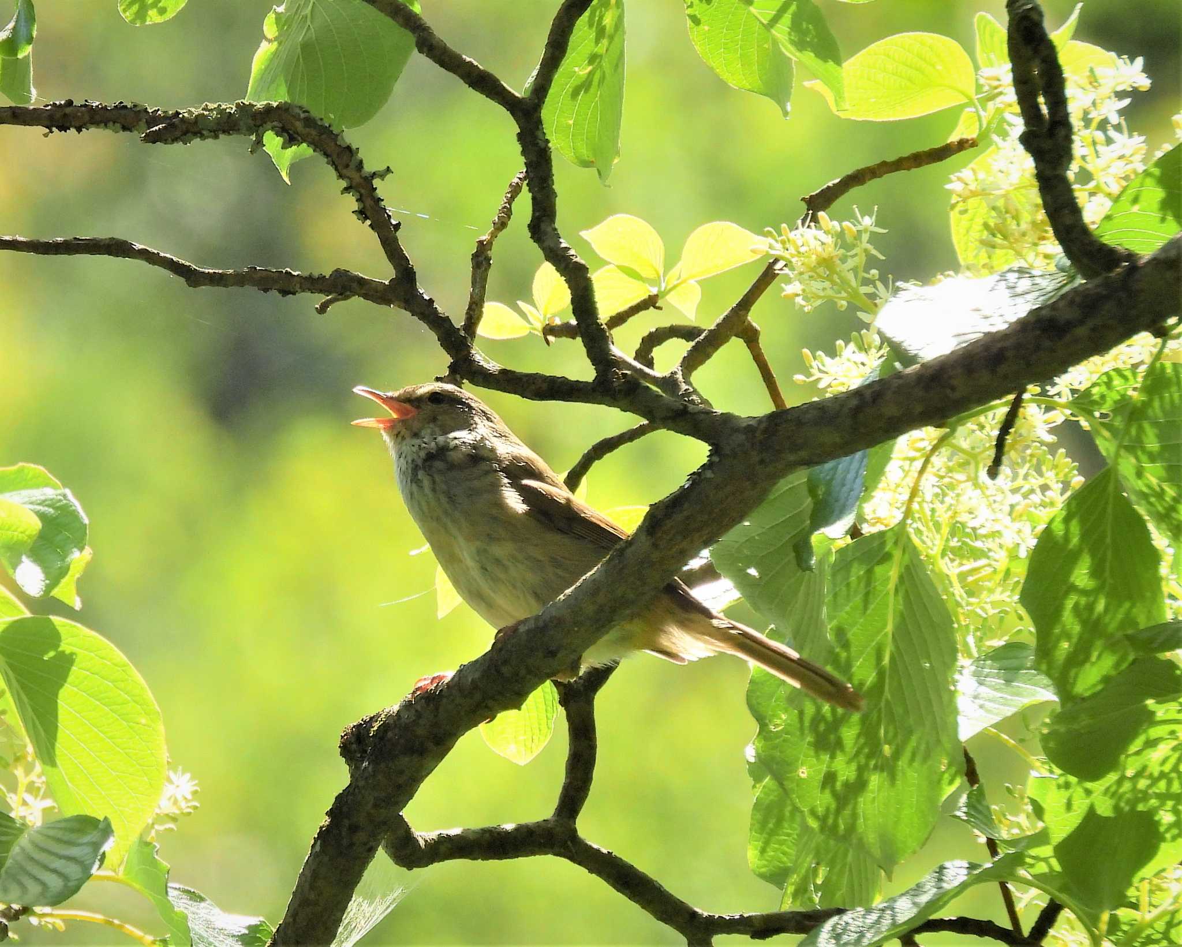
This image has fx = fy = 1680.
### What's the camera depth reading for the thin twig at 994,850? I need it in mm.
The camera is 403 mm from the thin twig at 994,850.

